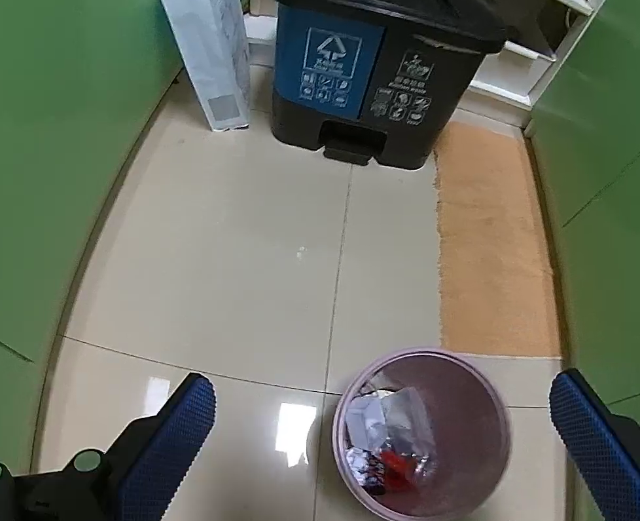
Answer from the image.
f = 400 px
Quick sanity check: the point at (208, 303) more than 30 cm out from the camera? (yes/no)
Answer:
Yes
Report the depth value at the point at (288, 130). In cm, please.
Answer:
81.5
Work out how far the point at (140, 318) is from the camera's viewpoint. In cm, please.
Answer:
63.3
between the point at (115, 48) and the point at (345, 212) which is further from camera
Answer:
point at (345, 212)
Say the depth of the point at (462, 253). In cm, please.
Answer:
76.6
